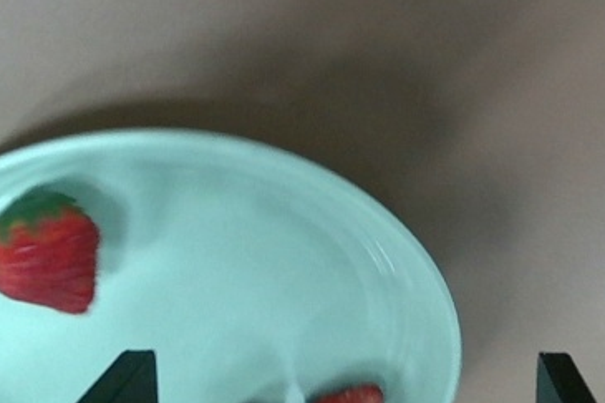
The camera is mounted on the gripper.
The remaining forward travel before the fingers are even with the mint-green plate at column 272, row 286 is 6.4cm.
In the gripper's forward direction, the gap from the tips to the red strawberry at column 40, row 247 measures 1.9cm.
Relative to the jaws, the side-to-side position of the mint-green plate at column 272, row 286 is 3.1cm left.
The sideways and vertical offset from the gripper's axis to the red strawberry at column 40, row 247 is 8.9cm left and 2.5cm up.
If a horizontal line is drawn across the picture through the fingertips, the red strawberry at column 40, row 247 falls above it.
